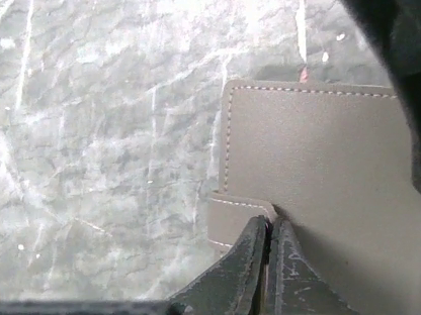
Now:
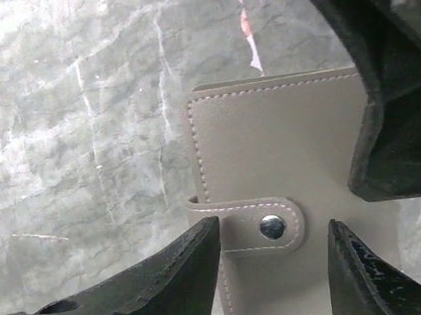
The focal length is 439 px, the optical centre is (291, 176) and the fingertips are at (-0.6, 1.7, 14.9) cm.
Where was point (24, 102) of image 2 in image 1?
[110, 112]
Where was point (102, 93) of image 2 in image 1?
[167, 119]
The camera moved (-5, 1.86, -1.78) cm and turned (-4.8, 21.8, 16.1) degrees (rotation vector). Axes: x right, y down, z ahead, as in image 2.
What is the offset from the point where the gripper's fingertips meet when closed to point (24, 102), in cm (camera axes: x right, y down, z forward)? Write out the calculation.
Same point in image 1: (110, 112)
Lens distortion: small
Corrected for the turn = (110, 112) rotated by (4.8, -21.8, -16.1) degrees = (-161, 147)
Disparity in x = -161 - 24 = -185 px
Pixels from centre = -161 - 291 = -452 px
Depth = (focal length * move right - pixels from centre * move ahead) / disparity = (439 * (-5) - (-452) * (-1.78)) / (-185) = (-2195 - 804.56) / (-185) = -2999.56 / (-185) = 16.2 cm
Right of the camera ≈ -10.0 cm
Down from the camera ≈ -2.8 cm
From the fingertips = (right, down, depth) - fingertips = (-10.0, -2.8, 16.2) - (-0.6, 1.7, 14.9) = (-9.4, -4.5, 1.3) cm
If I closed now, would that point be between the fingertips? no
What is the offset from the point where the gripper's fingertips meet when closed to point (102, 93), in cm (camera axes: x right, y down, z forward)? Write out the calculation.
Same point in image 1: (167, 119)
Lens distortion: small
Corrected for the turn = (167, 119) rotated by (4.8, -21.8, -16.1) degrees = (-69, 137)
Disparity in x = -69 - 102 = -171 px
Pixels from centre = -69 - 291 = -360 px
Depth = (focal length * move right - pixels from centre * move ahead) / disparity = (439 * (-5) - (-360) * (-1.78)) / (-171) = (-2195 - 640.8) / (-171) = -2835.8 / (-171) = 16.6 cm
Right of the camera = (x - centre x) * depth / focal length = (102 - 291) * 16.6 / 439 = -7.1 cm
Down from the camera = (y - centre y) * depth / focal length = (93 - 176) * 16.6 / 439 = -3.1 cm
From the fingertips = (right, down, depth) - fingertips = (-7.1, -3.1, 16.6) - (-0.6, 1.7, 14.9) = (-6.5, -4.8, 1.7) cm
If I closed now, would that point be between the fingertips? no
